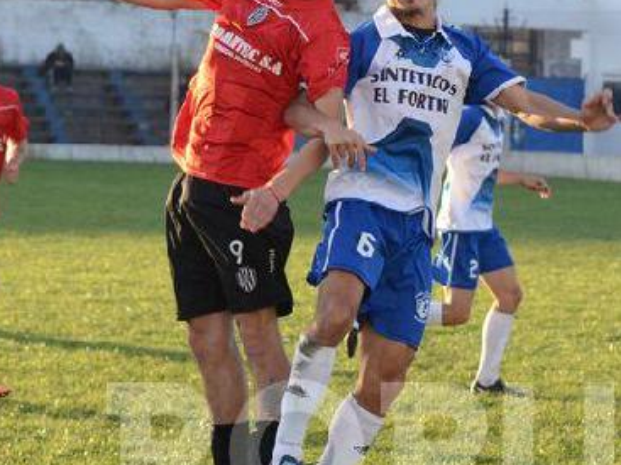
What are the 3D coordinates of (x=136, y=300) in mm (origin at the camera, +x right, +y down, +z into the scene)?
(-1313, 510, 14874)

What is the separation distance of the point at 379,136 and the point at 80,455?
236cm

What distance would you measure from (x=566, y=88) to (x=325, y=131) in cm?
4435

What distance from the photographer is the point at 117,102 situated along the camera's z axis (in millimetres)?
46734

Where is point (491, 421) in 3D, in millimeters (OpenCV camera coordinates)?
(875, 916, 9444)

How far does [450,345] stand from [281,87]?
6019 mm

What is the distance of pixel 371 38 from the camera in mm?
6813

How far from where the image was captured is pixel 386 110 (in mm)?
6767

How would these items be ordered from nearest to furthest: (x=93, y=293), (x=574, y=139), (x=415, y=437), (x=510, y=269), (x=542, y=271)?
(x=415, y=437) → (x=510, y=269) → (x=93, y=293) → (x=542, y=271) → (x=574, y=139)

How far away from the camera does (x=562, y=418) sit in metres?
9.60

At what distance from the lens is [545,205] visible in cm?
2972

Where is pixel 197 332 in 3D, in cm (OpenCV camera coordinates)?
(-41, 36, 705)

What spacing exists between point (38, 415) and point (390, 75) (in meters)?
3.46

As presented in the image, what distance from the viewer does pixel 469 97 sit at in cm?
697

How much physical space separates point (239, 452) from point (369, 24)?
1.60 meters

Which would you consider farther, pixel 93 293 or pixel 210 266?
pixel 93 293

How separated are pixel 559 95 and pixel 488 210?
3954cm

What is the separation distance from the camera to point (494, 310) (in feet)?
35.5

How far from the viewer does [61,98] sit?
46.2 m

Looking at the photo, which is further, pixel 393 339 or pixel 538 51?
pixel 538 51

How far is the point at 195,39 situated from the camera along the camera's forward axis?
4881 cm

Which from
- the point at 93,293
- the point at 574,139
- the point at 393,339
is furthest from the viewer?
the point at 574,139
